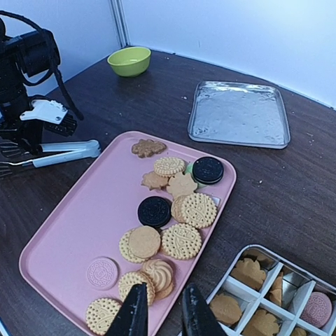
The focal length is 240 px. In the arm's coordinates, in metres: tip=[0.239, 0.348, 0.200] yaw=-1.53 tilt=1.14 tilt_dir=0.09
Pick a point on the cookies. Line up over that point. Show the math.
Cookies: pixel (181, 241)
Where the gripper would land: (184, 321)
Offset right in the image ≈ 0.003 m
Offset up in the image ≈ 0.096 m
Image right, in the arm's axes = (cos(yaw), sin(yaw)) = (cos(-1.53), sin(-1.53)) = (0.041, -0.999)
Image up, in the arm's axes = (-sin(yaw), cos(yaw)) = (0.999, 0.041)
Move = offset right · image right + offset up · image up = 0.003 · (0.041, -0.999) + 0.096 · (0.999, 0.041) = (0.096, 0.001) m
Target = tip + move = (0.239, 0.348) + (0.096, 0.001) = (0.335, 0.349) m
Length of the move = √(0.096² + 0.001²) = 0.096 m
Lined up already (within 0.02 m)? 0.096 ≥ 0.02, so no
